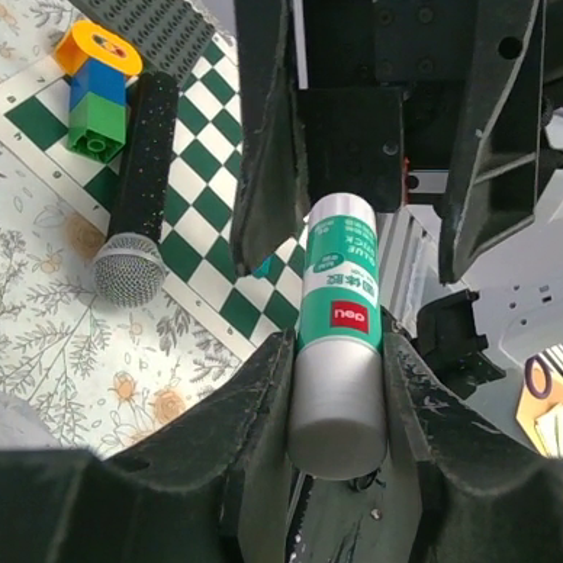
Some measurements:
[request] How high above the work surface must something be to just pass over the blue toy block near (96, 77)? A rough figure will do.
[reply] 0.03 metres
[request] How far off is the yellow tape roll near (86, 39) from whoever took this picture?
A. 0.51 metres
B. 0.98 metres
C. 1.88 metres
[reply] A
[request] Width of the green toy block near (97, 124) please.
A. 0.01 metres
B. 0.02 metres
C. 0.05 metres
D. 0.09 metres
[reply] C
